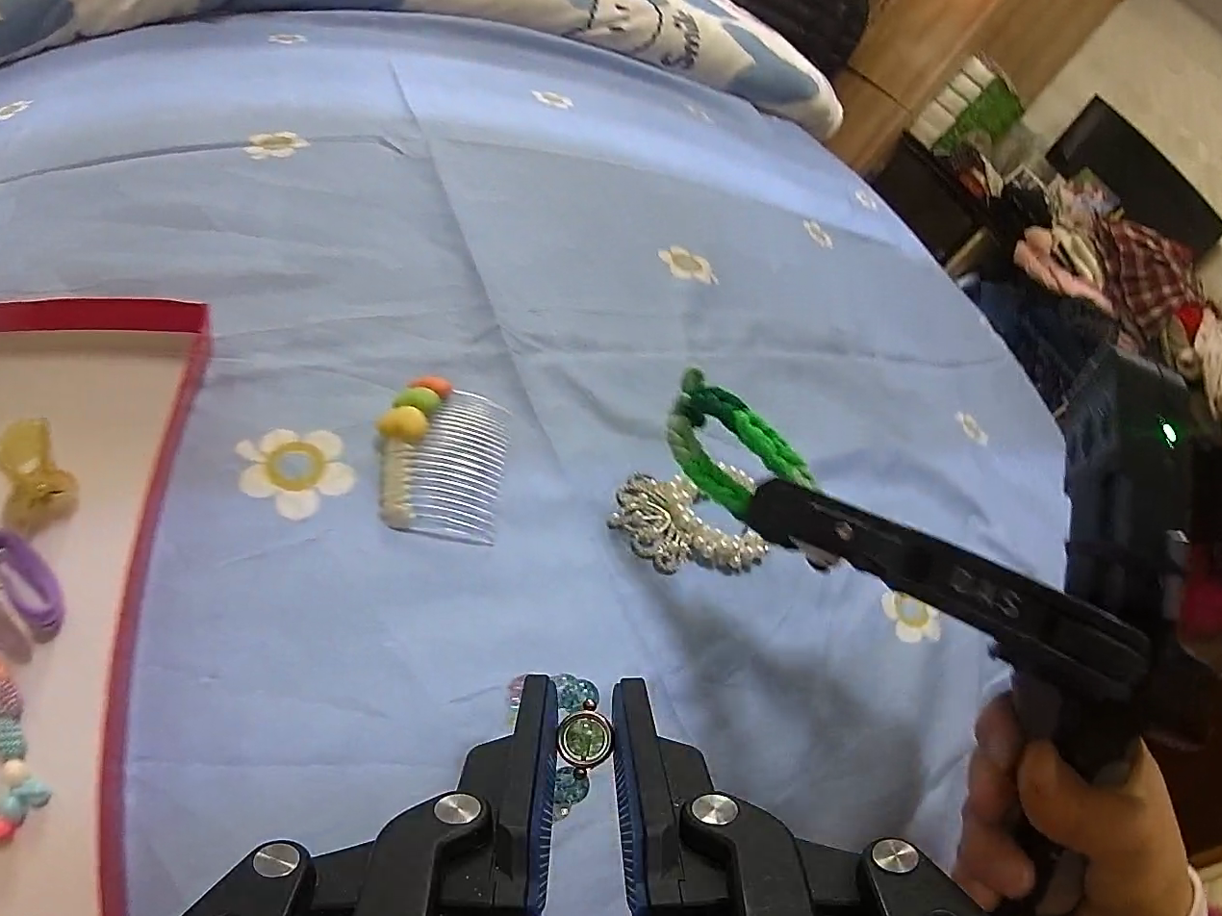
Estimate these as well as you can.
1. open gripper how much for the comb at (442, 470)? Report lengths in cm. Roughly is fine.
5 centimeters
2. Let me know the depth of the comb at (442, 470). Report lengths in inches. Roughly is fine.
9 inches
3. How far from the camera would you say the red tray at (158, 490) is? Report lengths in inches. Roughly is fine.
7 inches
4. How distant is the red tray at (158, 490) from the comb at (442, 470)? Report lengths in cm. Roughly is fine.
12 centimeters
